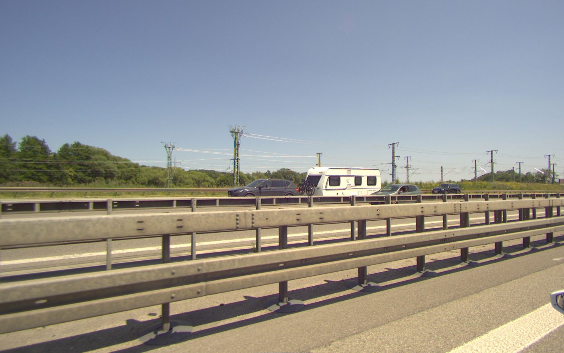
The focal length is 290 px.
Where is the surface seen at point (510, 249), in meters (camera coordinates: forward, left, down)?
(6.43, -5.04, 1.52)

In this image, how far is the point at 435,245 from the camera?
4.41 metres

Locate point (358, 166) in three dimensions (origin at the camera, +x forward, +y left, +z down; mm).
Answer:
(21547, -5515, -826)

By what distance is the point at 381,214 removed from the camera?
413 centimetres

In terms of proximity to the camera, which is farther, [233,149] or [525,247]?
[233,149]

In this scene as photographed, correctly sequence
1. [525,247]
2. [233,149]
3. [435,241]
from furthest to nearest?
[233,149]
[525,247]
[435,241]

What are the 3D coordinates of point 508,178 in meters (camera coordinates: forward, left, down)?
(74.41, -57.66, -0.05)

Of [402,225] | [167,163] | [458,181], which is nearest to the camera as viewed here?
[402,225]

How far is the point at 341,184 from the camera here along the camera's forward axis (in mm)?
20709

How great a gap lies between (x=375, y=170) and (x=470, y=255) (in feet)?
55.8

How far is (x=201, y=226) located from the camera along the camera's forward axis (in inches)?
111

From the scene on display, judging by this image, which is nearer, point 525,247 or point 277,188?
point 525,247

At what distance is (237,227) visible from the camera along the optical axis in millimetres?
3030

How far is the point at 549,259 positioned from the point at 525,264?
907 mm

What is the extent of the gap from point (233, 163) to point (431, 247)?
4933cm

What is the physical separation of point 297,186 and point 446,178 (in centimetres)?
4562

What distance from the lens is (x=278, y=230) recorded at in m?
3.46

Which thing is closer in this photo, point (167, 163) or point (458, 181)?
point (458, 181)

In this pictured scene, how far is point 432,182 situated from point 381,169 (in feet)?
119

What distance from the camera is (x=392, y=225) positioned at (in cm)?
1006

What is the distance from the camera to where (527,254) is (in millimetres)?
6027

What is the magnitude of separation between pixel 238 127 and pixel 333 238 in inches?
1854

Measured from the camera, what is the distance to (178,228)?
2.70 m
